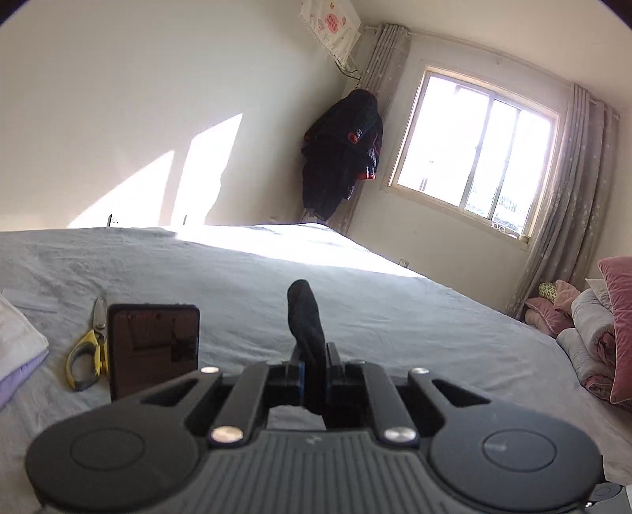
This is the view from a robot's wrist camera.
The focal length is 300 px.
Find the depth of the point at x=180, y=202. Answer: 154 cm
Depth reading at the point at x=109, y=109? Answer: 90 cm
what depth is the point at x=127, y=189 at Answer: 119 cm
